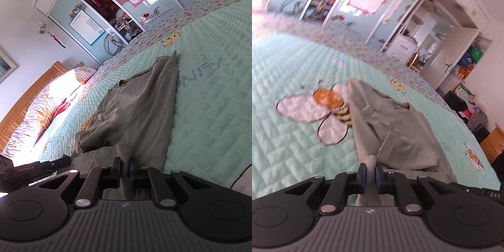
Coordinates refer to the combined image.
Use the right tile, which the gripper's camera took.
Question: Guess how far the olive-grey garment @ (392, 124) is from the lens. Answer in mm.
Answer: 275 millimeters

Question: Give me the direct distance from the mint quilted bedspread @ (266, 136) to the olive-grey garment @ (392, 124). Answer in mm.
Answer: 213 millimeters

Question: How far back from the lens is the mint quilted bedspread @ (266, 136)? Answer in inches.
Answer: 4.9 inches

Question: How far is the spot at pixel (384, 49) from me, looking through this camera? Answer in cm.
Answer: 203.5 centimeters

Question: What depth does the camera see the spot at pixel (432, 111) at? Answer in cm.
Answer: 58.0 centimeters

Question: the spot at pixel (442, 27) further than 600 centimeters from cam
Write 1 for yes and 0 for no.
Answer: 0

